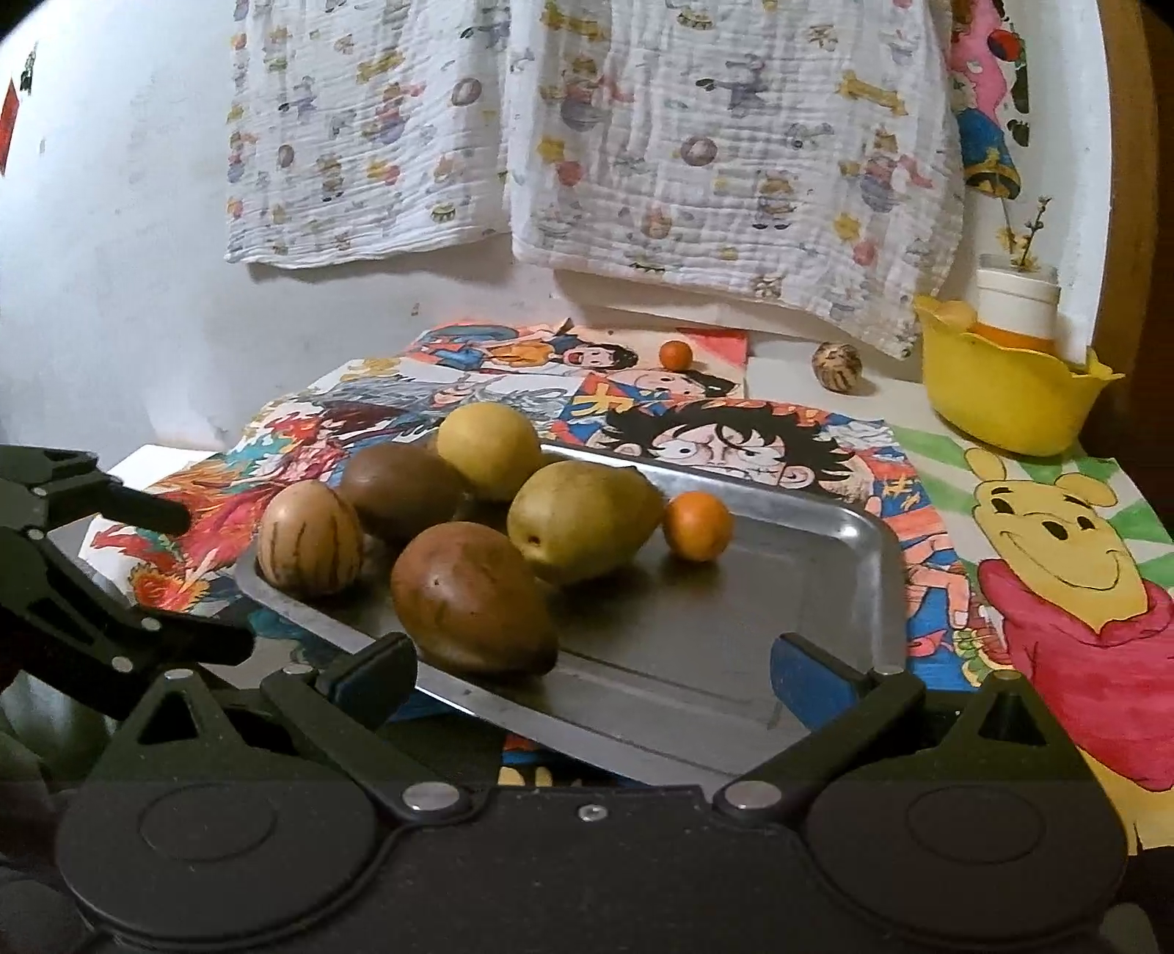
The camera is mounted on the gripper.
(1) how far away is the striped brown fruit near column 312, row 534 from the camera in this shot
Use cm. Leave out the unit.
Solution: 21.4
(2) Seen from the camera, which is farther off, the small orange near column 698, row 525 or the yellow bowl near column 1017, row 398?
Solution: yellow bowl
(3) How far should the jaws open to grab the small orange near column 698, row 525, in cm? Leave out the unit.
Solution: 3.3
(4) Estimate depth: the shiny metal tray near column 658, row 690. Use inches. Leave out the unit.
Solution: 7.8
